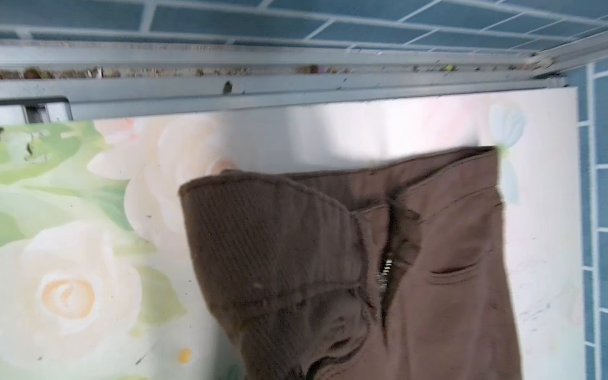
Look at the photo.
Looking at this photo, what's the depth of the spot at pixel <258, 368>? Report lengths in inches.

It's about 3.3 in away.

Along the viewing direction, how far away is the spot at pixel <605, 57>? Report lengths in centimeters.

About 45.5 cm.

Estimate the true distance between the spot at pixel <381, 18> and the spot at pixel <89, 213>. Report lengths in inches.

9.2 in or so.

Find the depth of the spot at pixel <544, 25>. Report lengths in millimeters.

Roughly 334 mm from the viewpoint.

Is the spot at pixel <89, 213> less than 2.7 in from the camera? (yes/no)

No

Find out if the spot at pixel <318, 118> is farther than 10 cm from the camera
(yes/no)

Yes

